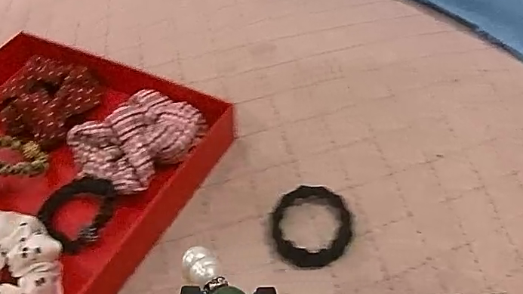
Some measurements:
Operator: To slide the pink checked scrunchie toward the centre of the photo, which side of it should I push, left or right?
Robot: left
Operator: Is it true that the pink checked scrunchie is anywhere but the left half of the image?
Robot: no
